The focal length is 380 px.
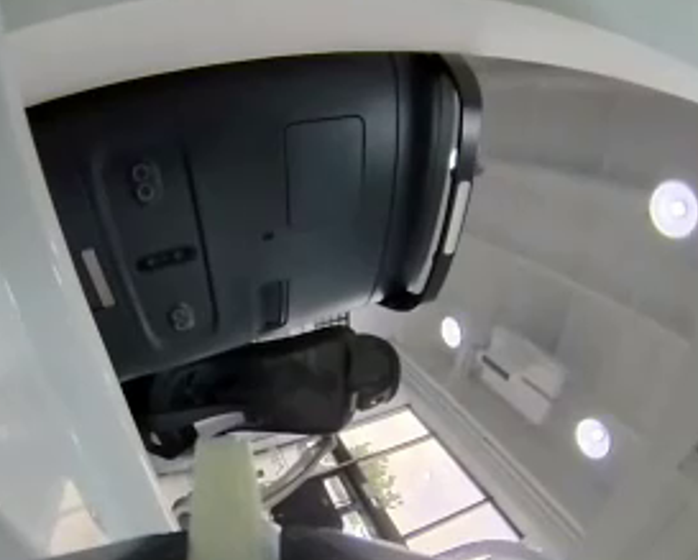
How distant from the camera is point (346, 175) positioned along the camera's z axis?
58.7 cm

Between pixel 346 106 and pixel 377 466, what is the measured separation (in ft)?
20.929

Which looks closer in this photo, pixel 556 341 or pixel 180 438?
pixel 180 438

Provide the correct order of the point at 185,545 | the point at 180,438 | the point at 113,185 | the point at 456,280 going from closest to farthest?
the point at 185,545
the point at 113,185
the point at 180,438
the point at 456,280

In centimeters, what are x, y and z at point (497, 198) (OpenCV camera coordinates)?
(220.6, -122.5, 590.6)

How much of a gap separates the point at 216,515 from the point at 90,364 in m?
0.127

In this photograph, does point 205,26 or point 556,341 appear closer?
point 205,26

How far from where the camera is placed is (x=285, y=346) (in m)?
1.086

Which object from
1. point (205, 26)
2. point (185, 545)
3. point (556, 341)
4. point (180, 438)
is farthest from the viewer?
point (556, 341)

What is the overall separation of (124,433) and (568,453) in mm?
6343

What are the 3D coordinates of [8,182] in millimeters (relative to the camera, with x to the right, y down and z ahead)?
(-135, -48, 119)

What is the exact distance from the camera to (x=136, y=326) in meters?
0.537

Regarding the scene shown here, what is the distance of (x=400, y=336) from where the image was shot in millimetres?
7452

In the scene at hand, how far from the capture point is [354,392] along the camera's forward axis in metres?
1.192

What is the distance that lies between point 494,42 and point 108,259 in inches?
21.82

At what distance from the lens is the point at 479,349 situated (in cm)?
653.9

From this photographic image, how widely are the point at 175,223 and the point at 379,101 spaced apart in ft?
1.113

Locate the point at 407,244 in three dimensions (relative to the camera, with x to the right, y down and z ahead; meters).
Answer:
(0.107, -0.065, 0.730)

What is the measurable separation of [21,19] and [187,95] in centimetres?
31.6

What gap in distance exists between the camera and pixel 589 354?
15.898ft

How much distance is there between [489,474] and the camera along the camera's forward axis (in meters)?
5.792

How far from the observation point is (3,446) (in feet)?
0.303
